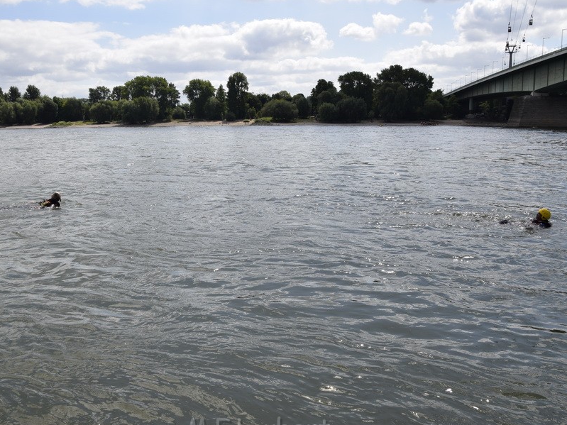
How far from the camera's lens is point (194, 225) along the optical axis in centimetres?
1892

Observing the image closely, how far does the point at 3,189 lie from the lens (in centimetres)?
2930

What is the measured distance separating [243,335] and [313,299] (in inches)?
95.2

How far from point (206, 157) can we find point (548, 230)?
126 feet

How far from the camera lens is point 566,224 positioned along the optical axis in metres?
19.7

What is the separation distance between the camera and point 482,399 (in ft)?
24.7

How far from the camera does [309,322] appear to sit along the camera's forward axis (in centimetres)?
1010

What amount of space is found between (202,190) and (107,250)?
13.2m

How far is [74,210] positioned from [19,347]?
14715 mm

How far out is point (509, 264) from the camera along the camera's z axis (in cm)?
1438

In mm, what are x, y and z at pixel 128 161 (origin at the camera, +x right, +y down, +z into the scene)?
(-14956, -4935, 48132)

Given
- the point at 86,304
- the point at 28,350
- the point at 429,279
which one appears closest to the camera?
the point at 28,350

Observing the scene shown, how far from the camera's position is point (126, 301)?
11.0 m

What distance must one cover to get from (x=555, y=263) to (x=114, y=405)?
41.1ft

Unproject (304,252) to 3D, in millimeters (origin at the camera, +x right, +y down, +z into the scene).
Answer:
(607, 1210, 15205)

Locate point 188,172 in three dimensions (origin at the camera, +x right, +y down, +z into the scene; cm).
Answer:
(-717, -299, 3772)

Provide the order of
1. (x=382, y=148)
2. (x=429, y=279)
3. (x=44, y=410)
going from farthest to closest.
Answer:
(x=382, y=148) > (x=429, y=279) > (x=44, y=410)

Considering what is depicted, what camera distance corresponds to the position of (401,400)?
7454 mm

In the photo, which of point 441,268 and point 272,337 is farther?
point 441,268

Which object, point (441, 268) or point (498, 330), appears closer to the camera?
point (498, 330)

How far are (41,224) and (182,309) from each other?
37.1ft

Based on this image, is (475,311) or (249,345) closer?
(249,345)

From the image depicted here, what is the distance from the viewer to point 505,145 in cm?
6320
